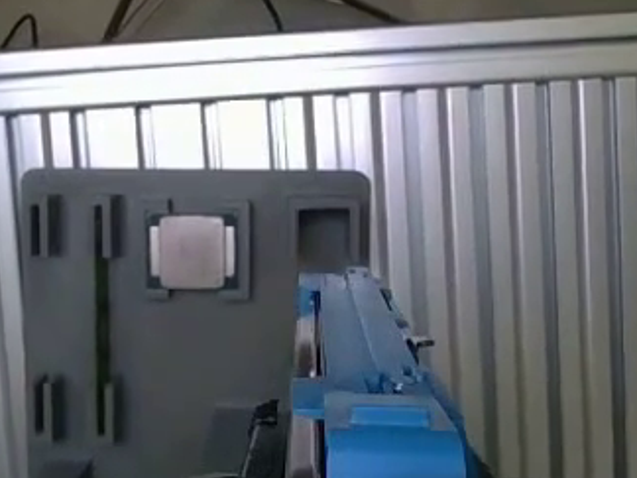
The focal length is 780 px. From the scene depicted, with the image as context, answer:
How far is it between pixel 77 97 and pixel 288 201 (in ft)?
0.457

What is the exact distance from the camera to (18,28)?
4.005ft

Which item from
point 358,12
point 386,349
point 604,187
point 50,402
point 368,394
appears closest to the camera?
point 368,394

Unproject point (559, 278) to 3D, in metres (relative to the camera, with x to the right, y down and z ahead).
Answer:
(0.145, 0.023, 0.475)

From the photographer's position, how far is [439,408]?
0.417ft

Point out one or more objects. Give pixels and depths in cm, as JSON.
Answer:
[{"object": "grey fixture plate", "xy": [67, 315], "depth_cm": 45.8}, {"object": "disk", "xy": [356, 360], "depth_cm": 15.9}]

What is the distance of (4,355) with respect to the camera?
467mm

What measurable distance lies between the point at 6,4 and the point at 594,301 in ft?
3.551

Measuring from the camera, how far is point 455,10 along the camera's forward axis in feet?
4.039

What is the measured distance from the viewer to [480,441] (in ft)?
1.582

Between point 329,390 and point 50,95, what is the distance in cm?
36.6

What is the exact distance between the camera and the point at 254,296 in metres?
0.461

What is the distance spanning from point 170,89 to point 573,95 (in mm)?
240

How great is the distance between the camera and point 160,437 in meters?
0.470

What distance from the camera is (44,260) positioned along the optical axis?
1.490 ft

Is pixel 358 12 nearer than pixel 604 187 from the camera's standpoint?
No

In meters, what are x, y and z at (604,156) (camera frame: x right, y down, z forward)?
(0.171, -0.050, 0.470)
